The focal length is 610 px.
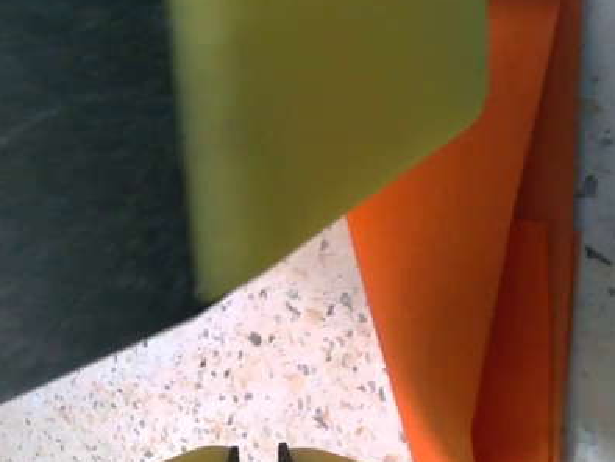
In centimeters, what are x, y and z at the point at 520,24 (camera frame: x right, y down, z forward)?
(3.1, -3.0, 9.2)

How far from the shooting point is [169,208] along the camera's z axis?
0.045 m

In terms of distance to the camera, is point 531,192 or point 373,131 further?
point 531,192

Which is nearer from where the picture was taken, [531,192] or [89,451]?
[531,192]

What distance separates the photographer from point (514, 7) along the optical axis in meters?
0.093

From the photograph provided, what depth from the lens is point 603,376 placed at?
0.096m

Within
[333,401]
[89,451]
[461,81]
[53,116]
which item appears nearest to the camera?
[53,116]

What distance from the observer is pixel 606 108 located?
0.296 ft

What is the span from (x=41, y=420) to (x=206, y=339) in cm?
12.4

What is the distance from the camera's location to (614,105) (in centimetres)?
8.9

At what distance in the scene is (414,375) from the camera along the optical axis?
4.58 inches

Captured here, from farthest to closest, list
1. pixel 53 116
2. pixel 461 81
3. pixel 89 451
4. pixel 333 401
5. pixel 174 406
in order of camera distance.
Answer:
1. pixel 89 451
2. pixel 174 406
3. pixel 333 401
4. pixel 461 81
5. pixel 53 116

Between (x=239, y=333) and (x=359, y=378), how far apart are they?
3.6cm

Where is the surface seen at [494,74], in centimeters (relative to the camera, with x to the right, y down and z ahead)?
(2.8, -2.4, 9.6)

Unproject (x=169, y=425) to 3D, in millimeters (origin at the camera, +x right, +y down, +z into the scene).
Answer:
(-41, 57, 175)

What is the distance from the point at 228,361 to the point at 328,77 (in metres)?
0.115

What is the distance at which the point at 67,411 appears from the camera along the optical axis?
0.219 metres

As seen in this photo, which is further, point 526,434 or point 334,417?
point 334,417

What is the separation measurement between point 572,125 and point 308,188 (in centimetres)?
5.8

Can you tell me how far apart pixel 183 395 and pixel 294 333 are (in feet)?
0.168

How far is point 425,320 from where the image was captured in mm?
113

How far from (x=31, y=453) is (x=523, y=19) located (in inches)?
9.87

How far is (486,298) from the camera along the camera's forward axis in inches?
4.12
